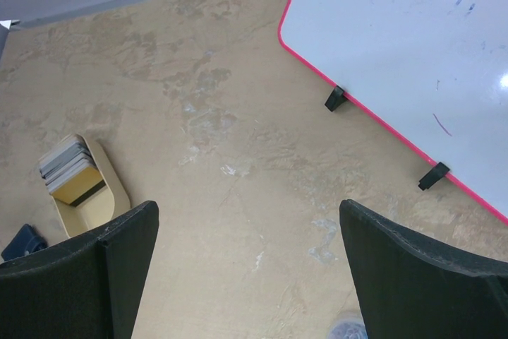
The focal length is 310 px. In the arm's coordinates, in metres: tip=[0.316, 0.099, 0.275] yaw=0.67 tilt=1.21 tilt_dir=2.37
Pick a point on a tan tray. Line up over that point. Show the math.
Tan tray: pixel (105, 205)
Spot straight below the gripper: (318, 243)
Gap right in the picture: about -0.344 m
Gap up in the picture: about 0.068 m
Picture right, in the arm's axes = (cos(yaw), sin(yaw)) = (cos(0.67), sin(0.67)) = (0.784, 0.621)
Picture up, in the arm's axes = (-sin(yaw), cos(yaw)) = (-0.621, 0.784)
Move = gap right * picture right + gap up * picture up = -0.344 * (0.784, 0.621) + 0.068 * (-0.621, 0.784) = (-0.312, -0.160) m
Goal = tip + move = (0.316, 0.099) + (-0.312, -0.160) = (0.004, -0.061) m
Length of the move = sqrt((-0.312)^2 + (-0.160)^2) = 0.351 m
Already lined up (within 0.02 m)? 0.351 >= 0.02, so no
